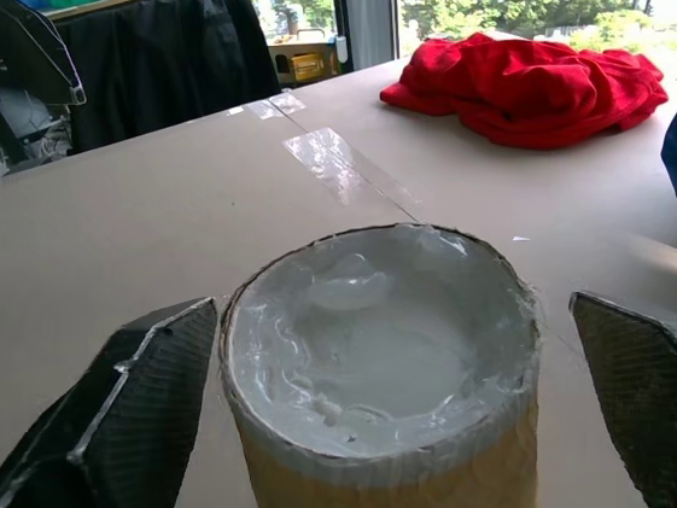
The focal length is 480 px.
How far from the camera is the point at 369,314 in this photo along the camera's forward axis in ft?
0.30

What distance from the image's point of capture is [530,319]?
79 mm

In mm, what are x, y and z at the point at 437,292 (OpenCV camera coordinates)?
(19, 7, 91)

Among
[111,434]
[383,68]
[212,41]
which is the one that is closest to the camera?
[111,434]

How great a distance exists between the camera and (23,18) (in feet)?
0.59

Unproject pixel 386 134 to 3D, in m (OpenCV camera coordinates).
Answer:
(0.052, -0.128, 0.510)

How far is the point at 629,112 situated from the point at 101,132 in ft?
2.87

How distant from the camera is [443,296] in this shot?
90mm

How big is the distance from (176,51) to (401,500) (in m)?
0.99

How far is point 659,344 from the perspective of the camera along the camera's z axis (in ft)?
0.23

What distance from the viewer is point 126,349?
0.07 m

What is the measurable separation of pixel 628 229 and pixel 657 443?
31.5cm

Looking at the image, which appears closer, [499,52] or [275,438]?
[275,438]

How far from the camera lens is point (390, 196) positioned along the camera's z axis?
413 mm

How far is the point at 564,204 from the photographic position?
14.60 inches

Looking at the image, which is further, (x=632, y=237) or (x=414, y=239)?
(x=632, y=237)

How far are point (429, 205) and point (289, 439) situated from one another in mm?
339

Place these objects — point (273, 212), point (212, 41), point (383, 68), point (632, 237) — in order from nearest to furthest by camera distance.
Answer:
point (632, 237) → point (273, 212) → point (383, 68) → point (212, 41)

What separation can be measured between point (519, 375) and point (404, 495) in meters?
0.03

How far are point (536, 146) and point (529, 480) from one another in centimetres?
40.9

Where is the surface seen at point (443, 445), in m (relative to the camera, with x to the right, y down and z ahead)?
(0.016, 0.029, 0.069)

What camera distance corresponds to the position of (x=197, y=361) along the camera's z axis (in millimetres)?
88

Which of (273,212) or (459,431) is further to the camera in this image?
(273,212)
